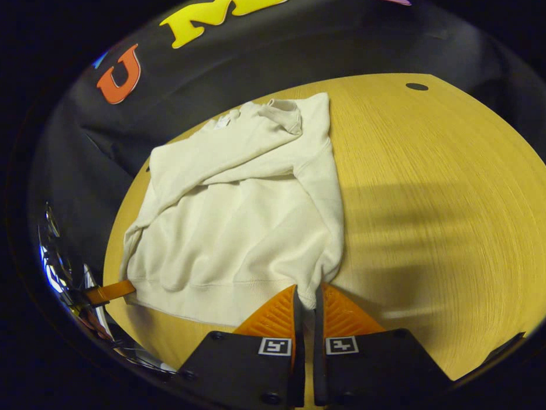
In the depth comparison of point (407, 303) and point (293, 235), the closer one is point (407, 303).
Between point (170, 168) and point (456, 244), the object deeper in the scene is point (170, 168).
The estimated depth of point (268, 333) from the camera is 78 millimetres.
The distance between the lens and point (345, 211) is 169 millimetres.
